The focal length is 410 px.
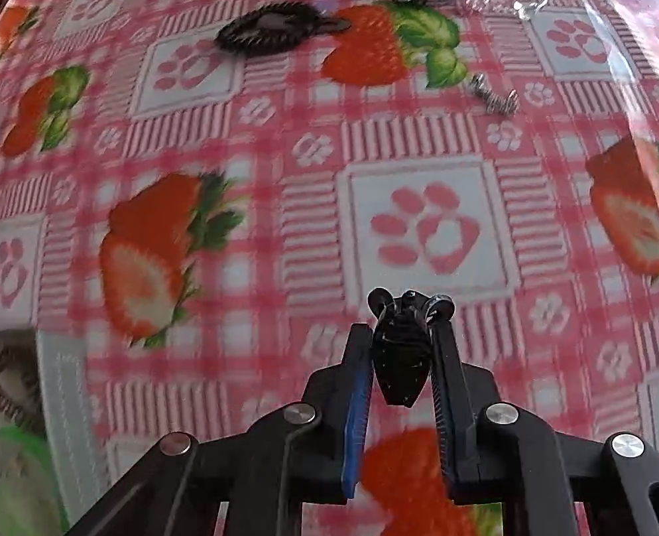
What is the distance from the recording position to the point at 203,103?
0.688ft

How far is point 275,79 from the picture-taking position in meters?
0.21

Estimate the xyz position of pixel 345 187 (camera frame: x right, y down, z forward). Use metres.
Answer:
(0.007, -0.037, 0.186)

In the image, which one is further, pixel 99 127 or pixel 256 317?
pixel 99 127

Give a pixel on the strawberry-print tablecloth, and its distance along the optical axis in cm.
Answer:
[465, 148], 18.5 cm

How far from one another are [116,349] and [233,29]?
0.19 metres

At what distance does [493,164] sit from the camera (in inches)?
7.18

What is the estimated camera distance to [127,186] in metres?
0.20

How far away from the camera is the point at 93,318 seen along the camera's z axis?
184 millimetres

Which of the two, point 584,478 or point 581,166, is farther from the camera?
point 581,166

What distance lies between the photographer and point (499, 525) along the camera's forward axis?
138 millimetres

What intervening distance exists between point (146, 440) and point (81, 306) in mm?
76

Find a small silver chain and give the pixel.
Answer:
(495,99)

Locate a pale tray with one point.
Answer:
(61, 401)

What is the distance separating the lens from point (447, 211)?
0.18 metres

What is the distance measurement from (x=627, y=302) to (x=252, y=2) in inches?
11.42

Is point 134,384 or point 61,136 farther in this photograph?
point 61,136

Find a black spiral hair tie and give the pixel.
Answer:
[273,29]

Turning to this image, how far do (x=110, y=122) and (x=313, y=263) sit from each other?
6.35 inches

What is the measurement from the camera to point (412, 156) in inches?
7.38

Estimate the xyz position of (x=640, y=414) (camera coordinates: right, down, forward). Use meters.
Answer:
(0.138, 0.073, 0.140)
